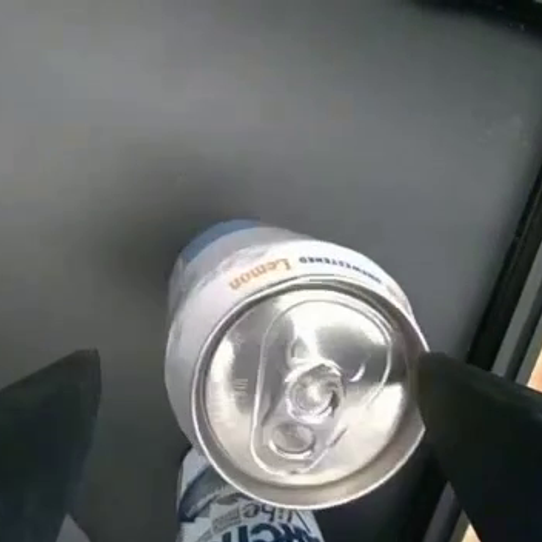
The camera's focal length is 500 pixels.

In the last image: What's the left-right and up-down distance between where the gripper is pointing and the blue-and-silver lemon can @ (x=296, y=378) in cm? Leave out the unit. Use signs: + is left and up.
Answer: [-0.8, -0.4]
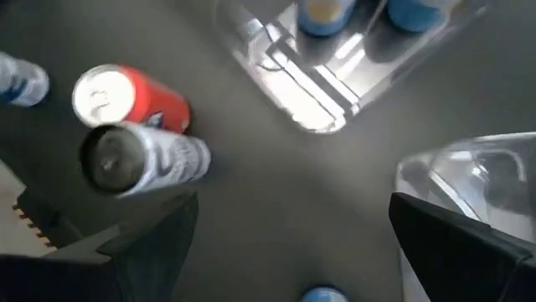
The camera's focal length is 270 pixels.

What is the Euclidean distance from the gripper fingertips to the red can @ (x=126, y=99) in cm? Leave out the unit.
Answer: 19.7
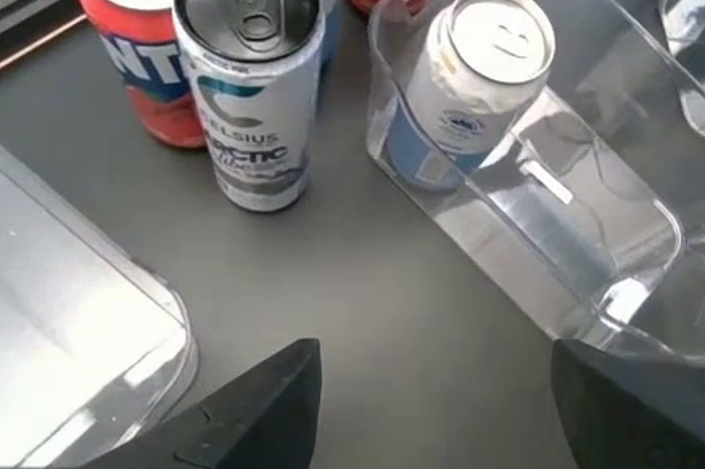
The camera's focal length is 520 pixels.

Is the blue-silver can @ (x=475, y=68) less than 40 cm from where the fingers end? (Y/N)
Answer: Y
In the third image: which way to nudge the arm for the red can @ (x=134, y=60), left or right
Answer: left
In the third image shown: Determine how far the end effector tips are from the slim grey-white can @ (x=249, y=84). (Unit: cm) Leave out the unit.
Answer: 14.5
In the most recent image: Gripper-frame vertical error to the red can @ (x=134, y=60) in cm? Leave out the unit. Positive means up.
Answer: 6.7
